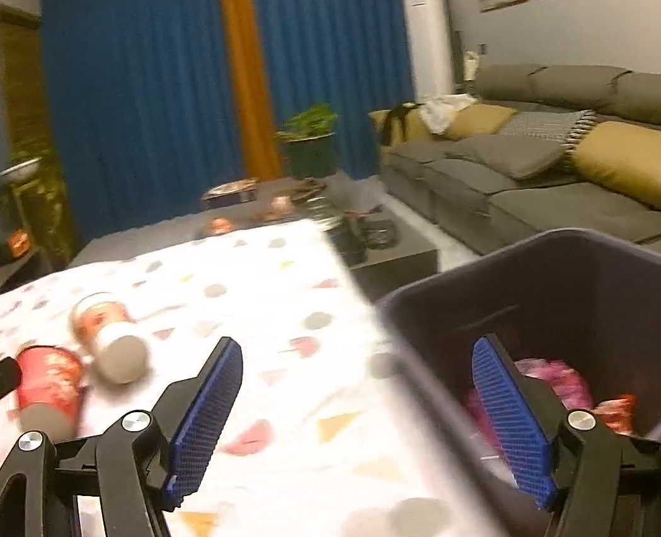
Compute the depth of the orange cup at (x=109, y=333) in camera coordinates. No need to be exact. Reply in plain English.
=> The camera is 12 inches from the orange cup at (x=109, y=333).
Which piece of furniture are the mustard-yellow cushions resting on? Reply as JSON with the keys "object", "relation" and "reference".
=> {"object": "mustard-yellow cushions", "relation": "on", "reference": "sofa"}
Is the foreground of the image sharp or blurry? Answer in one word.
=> Blurry
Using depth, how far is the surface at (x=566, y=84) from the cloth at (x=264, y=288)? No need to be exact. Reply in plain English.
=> Roughly 82 inches.
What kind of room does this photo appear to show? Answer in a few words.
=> A living room
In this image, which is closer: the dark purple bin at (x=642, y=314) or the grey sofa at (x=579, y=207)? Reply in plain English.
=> It's the dark purple bin.
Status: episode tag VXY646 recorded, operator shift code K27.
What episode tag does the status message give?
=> The episode tag is VXY646.
